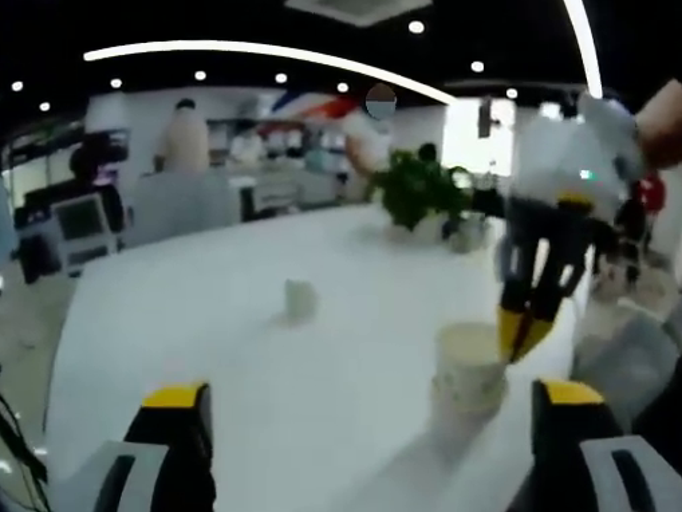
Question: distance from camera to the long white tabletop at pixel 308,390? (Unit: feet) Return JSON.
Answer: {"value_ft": 1.1}

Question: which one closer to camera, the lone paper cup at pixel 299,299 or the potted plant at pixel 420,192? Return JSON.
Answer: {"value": "lone paper cup"}

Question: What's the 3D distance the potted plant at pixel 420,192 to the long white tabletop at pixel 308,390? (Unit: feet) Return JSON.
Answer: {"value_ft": 2.1}

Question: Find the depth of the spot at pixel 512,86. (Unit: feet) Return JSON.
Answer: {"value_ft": 12.1}

